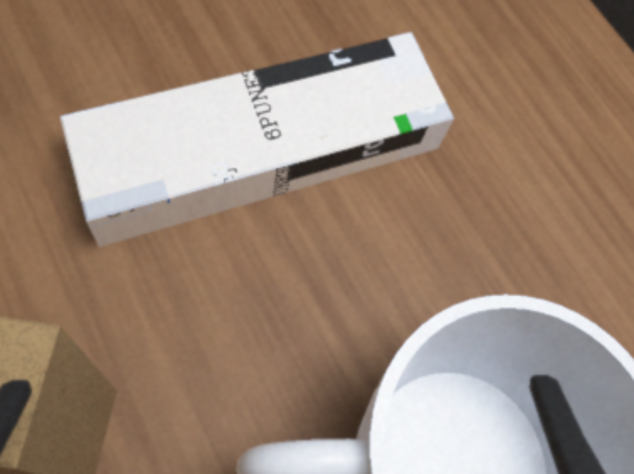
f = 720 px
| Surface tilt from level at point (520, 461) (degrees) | 0 |
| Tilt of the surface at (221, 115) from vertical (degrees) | 90 |
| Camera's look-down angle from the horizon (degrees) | 68 |
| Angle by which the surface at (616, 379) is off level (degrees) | 87 |
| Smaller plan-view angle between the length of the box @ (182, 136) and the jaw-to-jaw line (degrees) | 20 |
